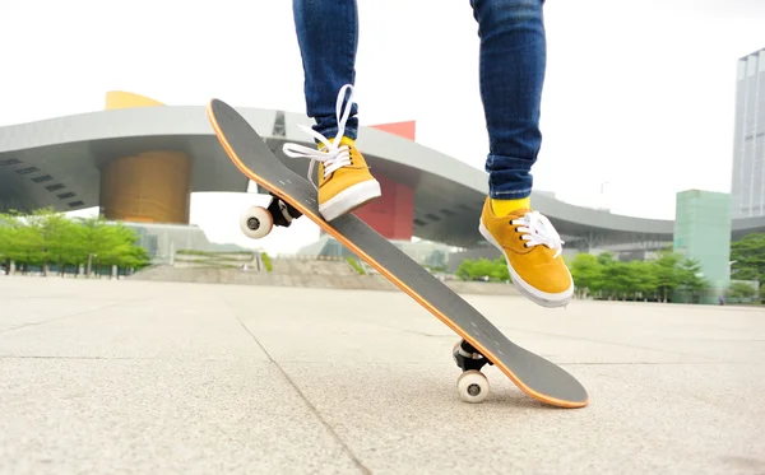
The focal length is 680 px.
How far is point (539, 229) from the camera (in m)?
1.272
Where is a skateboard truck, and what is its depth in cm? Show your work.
Pixel: (471, 372)
Opposite edges: (464, 340), (476, 401)
Apparent span = √((476 - 464)² + (401 - 340)²) = 62 px
True span ≈ 10.5 cm
Depth = focal length · true span / apparent span = 680 · 10.5 / 62 = 115.2 cm
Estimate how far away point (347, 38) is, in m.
1.378
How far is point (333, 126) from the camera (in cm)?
142.8
